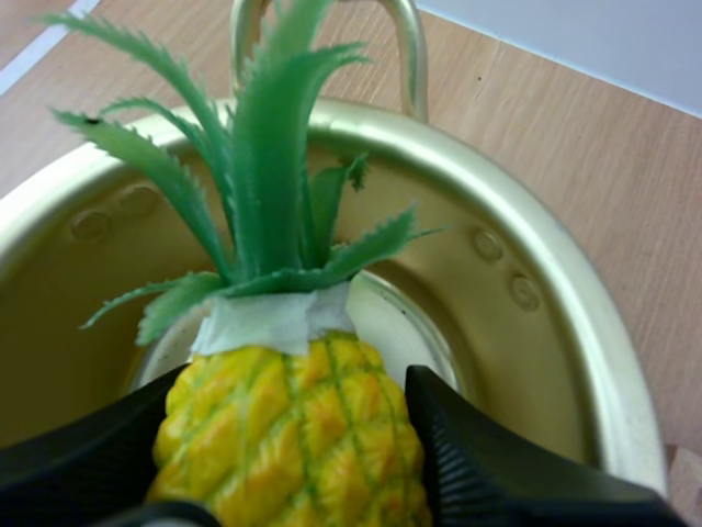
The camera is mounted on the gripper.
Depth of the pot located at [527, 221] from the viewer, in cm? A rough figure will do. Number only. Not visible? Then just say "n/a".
10
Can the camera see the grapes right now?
No.
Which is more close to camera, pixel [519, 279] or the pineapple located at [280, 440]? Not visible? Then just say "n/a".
pineapple located at [280, 440]
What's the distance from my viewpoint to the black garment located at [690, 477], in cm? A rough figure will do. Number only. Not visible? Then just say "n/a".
n/a
